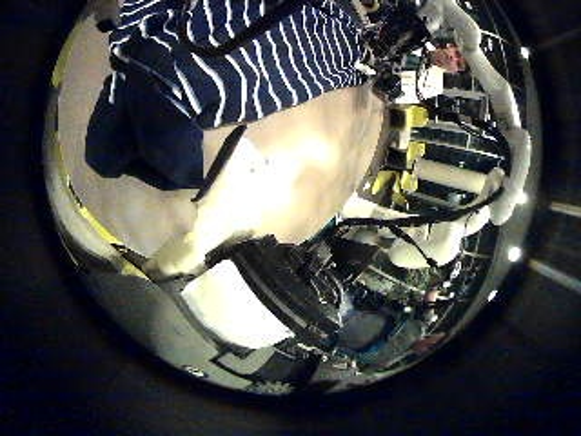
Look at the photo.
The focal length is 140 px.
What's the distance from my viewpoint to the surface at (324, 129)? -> 0.272 m
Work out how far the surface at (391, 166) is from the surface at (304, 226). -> 3.117 m
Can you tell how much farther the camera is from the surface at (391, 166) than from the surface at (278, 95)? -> 2.364 m
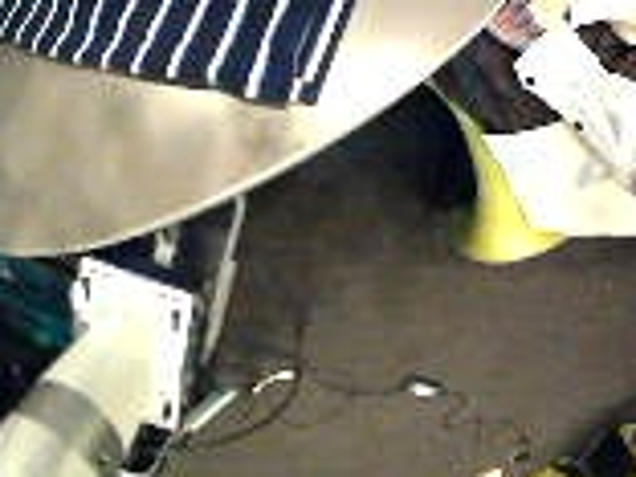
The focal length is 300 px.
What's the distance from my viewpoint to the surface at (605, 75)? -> 0.243 m
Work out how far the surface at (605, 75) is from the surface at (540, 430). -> 1.954 m
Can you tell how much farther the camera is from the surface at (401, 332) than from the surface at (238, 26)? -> 0.902 m
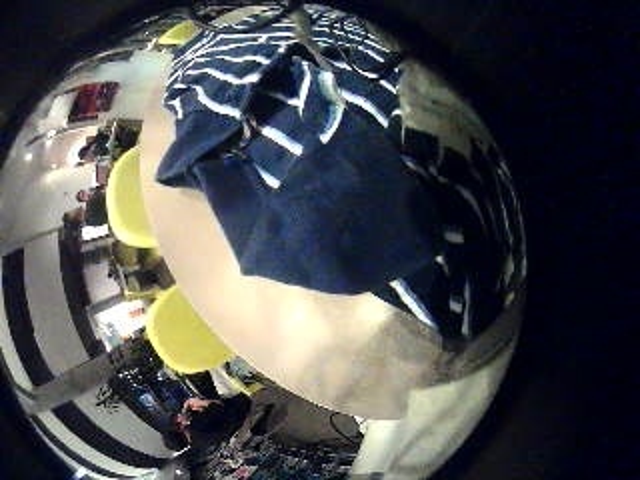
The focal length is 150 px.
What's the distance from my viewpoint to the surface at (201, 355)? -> 0.626 m
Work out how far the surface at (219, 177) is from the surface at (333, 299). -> 0.110 m
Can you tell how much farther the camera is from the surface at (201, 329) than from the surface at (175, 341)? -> 0.090 m
